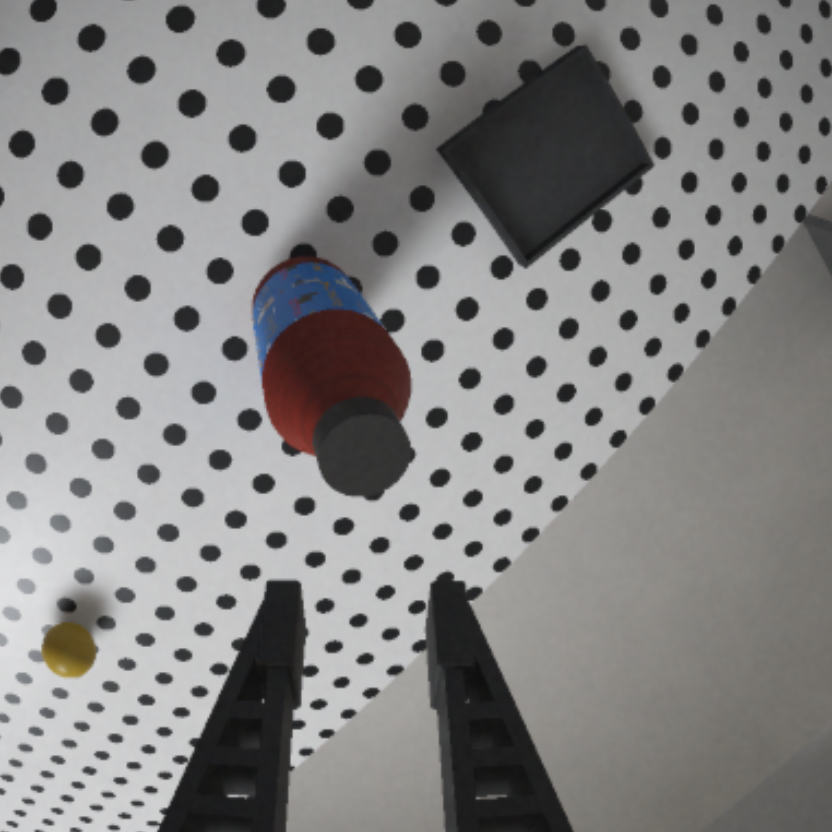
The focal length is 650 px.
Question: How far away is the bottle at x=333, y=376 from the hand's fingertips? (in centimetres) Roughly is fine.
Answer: about 11 cm

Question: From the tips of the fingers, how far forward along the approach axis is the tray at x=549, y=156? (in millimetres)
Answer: about 271 mm

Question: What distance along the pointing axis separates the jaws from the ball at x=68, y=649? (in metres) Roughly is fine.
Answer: about 0.13 m

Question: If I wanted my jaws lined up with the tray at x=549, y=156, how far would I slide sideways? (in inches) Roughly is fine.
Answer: right: 4 in

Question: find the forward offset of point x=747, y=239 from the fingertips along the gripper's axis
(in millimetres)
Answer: about 301 mm

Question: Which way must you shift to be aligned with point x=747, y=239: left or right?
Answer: right

